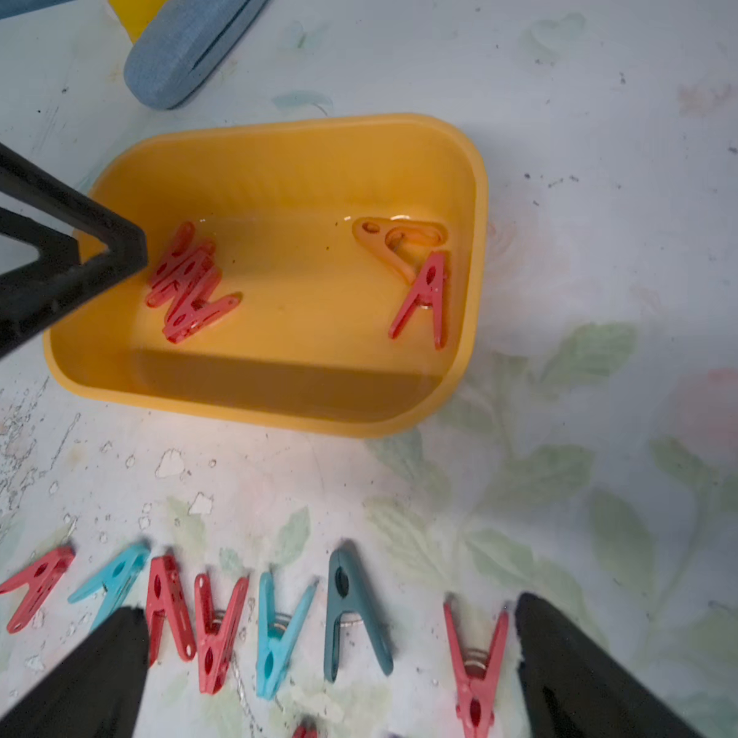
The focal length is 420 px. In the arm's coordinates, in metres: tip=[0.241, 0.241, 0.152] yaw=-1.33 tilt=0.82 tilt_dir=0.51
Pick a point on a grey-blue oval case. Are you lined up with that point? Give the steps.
Grey-blue oval case: pixel (190, 51)
Spot straight below the gripper: (393, 568)
Offset right in the picture ≈ -0.144 m
Offset up in the picture ≈ 0.367 m
Picture right, in the arm's axes = (cos(yaw), sin(yaw)) = (cos(-1.33), sin(-1.33)) = (0.238, -0.971)
Picture up, in the arm's axes = (-sin(yaw), cos(yaw)) = (0.971, 0.238)
Move = offset right * picture right + offset up * picture up = -0.144 * (0.238, -0.971) + 0.367 * (0.971, 0.238) = (0.322, 0.227) m
New position = tip + move = (0.241, 0.241) + (0.322, 0.227) = (0.563, 0.468) m
Length of the move = sqrt(0.322^2 + 0.227^2) = 0.394 m
Lined up (within 0.02 m)? 0.394 >= 0.02, so no
